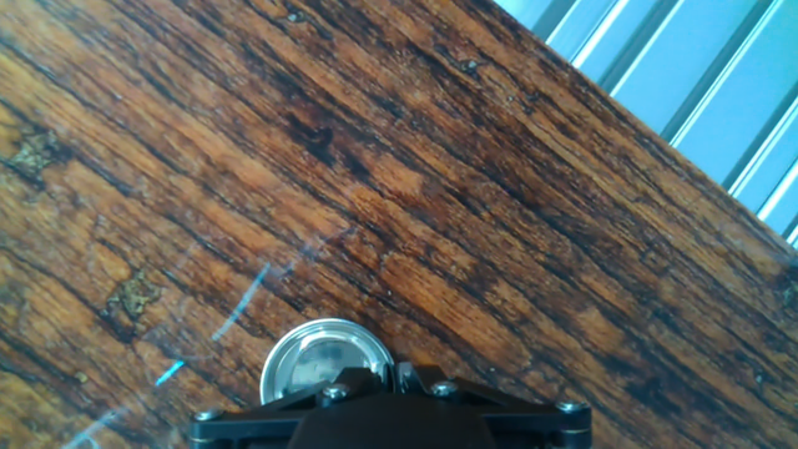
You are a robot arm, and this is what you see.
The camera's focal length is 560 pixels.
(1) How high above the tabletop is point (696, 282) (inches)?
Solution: 0.0
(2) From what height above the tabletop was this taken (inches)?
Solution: 10.9
